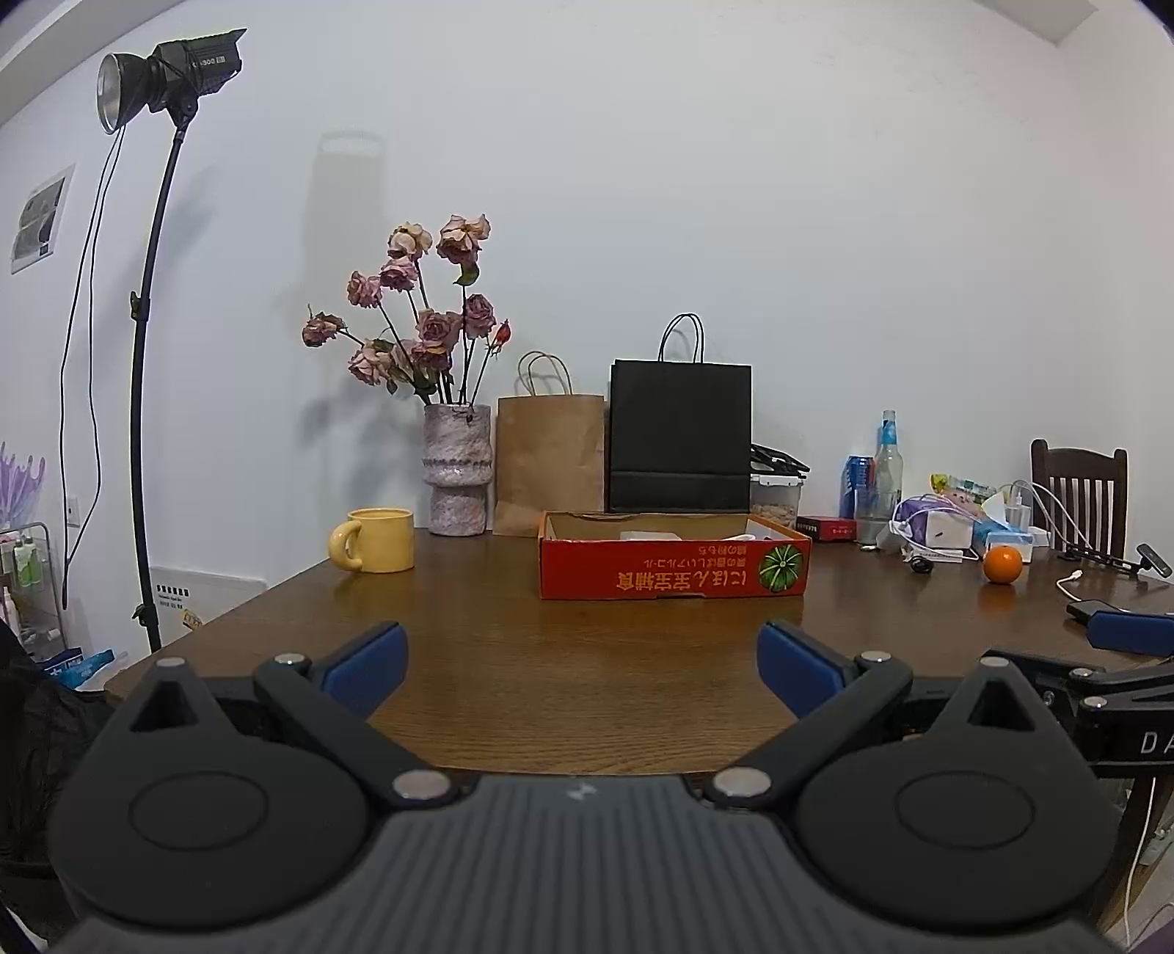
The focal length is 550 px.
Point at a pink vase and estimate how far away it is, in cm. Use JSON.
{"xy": [458, 455], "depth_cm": 96.0}
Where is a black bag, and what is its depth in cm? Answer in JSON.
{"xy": [679, 435], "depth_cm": 96.4}
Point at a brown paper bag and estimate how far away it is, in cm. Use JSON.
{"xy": [548, 435], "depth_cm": 102.0}
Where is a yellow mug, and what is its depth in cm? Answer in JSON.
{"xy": [376, 538], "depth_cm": 69.6}
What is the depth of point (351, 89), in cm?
100.0
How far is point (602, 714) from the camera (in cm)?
35.9
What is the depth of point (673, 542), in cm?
61.5
